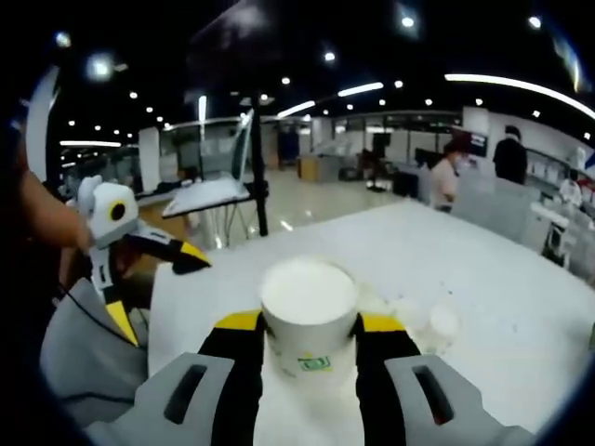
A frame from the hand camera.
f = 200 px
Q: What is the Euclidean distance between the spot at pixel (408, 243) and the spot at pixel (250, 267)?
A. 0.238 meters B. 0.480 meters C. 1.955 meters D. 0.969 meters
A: B.
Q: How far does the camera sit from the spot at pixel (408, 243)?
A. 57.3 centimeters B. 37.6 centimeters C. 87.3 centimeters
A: A.
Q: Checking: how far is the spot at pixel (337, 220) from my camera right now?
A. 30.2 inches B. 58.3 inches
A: A.
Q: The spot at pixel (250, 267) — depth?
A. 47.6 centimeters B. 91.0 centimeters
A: A.
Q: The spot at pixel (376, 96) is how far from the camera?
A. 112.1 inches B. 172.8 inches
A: B.
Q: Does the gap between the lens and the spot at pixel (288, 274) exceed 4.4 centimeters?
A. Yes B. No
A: A.
